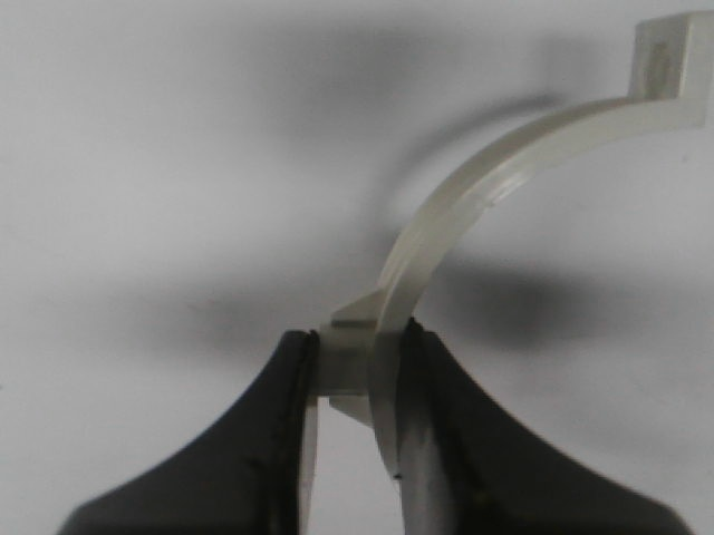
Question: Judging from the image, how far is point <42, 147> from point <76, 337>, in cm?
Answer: 5.8 centimetres

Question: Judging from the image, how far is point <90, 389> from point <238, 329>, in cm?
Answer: 5.0 centimetres

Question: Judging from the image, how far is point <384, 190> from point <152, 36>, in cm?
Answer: 7.8 centimetres

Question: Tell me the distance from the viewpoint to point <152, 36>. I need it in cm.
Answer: 15.2 centimetres

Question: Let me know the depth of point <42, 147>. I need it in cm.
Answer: 15.7 centimetres

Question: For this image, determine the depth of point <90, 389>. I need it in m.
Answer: 0.174 metres

